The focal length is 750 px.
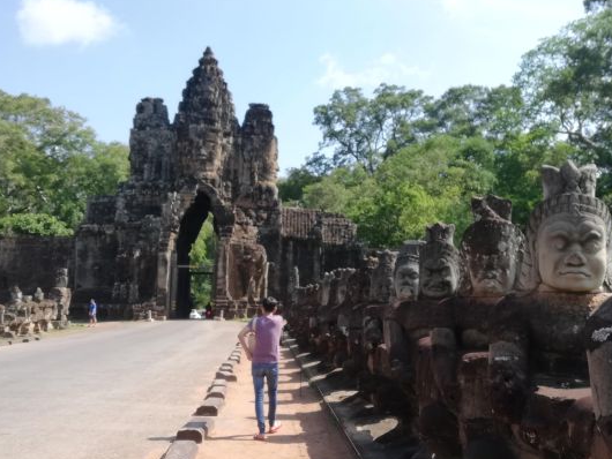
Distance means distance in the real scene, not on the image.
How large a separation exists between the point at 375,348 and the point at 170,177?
37557mm

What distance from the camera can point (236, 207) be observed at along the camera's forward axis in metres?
41.5

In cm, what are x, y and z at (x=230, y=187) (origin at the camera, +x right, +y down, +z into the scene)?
(-415, -234, 4221)

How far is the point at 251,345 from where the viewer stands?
825 cm

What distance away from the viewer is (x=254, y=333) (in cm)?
826

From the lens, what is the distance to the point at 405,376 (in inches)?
223

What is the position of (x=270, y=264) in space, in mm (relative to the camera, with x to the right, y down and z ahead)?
(-1854, 1897, 40659)

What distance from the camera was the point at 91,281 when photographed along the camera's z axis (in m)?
41.7

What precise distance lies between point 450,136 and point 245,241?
70.5 feet

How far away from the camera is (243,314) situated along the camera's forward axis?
38.3 m

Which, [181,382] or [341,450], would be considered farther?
[181,382]

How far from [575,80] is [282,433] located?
2554 cm

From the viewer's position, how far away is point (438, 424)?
15.6 ft

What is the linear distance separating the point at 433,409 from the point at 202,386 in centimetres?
766

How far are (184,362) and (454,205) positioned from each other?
71.6 ft

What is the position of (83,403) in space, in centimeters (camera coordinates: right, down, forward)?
(-280, 220, 980)

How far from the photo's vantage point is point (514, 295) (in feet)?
13.0

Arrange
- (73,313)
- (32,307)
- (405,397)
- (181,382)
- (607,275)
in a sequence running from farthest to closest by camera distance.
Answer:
(73,313) > (32,307) > (181,382) > (405,397) > (607,275)

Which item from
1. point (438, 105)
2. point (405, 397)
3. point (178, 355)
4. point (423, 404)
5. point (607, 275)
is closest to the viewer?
point (607, 275)

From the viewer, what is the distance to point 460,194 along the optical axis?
125 feet

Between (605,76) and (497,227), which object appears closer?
(497,227)

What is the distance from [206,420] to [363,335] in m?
1.97

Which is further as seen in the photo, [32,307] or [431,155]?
[431,155]
